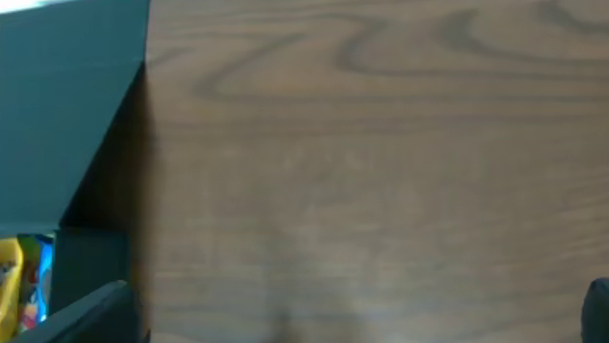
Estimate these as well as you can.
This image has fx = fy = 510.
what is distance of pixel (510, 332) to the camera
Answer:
13.9in.
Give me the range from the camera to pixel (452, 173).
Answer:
15.0in.
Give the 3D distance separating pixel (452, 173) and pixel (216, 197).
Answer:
8.0in.
